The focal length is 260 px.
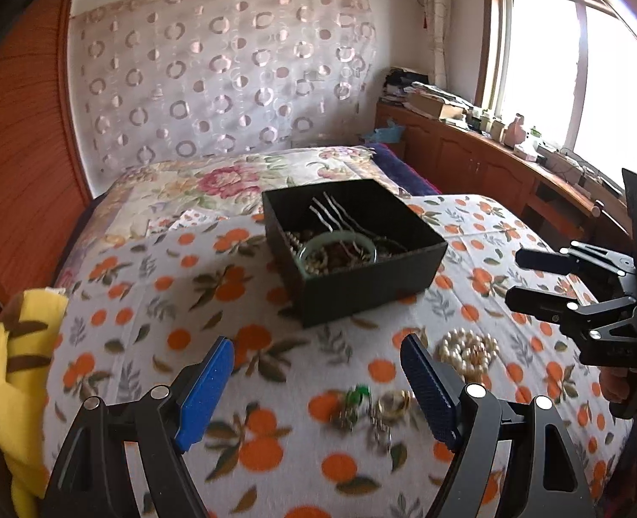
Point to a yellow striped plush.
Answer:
(17, 364)

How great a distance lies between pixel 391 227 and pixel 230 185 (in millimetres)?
881

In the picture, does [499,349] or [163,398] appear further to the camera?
[499,349]

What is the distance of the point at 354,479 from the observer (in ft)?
0.371

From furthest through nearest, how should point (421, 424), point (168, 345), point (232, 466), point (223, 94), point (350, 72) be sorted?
point (350, 72)
point (223, 94)
point (168, 345)
point (421, 424)
point (232, 466)

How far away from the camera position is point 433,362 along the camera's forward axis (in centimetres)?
8.6

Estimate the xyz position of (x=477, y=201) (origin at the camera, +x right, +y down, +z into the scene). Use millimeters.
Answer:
(288, -107, 404)

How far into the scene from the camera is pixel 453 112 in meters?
1.413

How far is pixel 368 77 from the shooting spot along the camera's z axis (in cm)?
177.3

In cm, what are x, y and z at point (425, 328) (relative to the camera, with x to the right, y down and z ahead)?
(9.0, 5.8, 20.2)

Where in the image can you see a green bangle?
(314, 247)

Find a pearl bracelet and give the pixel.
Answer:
(470,351)

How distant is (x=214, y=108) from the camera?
1590 mm

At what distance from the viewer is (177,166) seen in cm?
113.4

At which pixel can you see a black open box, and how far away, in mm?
[374,279], 186 mm

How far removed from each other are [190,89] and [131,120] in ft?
1.650

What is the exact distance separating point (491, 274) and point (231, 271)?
287 mm

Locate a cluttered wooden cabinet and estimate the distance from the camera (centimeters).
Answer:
[467, 151], 129.3 centimeters

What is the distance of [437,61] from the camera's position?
4.840 ft

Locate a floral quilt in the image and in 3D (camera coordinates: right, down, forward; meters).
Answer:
(234, 181), at (-0.348, -0.324, 1.014)

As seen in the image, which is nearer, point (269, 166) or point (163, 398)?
point (163, 398)

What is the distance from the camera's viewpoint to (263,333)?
193 mm

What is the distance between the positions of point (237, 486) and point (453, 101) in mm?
1973
